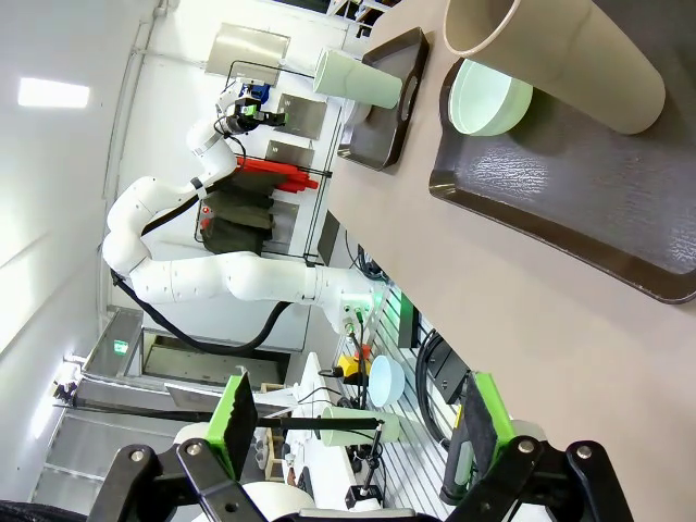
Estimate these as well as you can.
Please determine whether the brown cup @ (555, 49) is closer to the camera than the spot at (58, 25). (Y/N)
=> Y
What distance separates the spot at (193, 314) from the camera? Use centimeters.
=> About 451.6 cm
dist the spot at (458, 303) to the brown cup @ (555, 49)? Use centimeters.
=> About 32.4 cm
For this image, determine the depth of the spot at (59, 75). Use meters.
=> About 2.140 m
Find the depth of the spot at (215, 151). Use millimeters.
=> About 1026 mm
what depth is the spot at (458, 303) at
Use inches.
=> About 17.8 in
